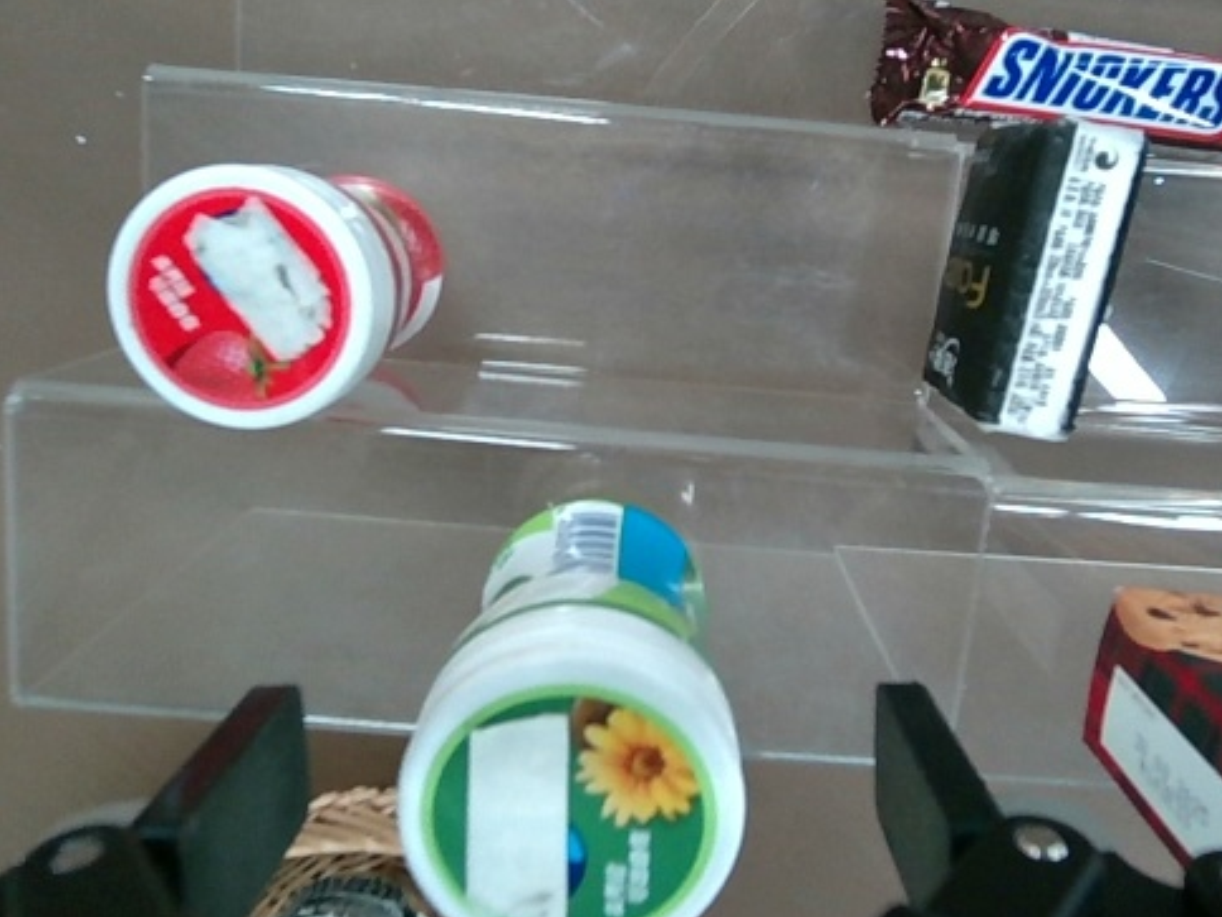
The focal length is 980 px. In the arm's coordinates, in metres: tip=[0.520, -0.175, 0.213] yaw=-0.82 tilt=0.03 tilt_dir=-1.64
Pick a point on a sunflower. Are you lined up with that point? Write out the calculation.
Sunflower: at (574, 791)
Spot straight below the gripper: (594, 697)
Offset right in the image: about -0.003 m
Offset up in the image: about -0.012 m
Image right, in the arm's axes = (cos(yaw), sin(yaw)) = (cos(-0.82), sin(-0.82)) = (0.682, -0.731)
Image up, in the arm's axes = (-sin(yaw), cos(yaw)) = (0.731, 0.682)
Move = offset right * image right + offset up * image up = -0.003 * (0.682, -0.731) + (-0.012) * (0.731, 0.682) = (-0.011, -0.006) m
Goal = tip + move = (0.520, -0.175) + (-0.011, -0.006) = (0.509, -0.181) m
Length of the move = sqrt((-0.011)^2 + (-0.006)^2) = 0.013 m
Lined up (within 0.02 m)? 0.013 < 0.02, so yes
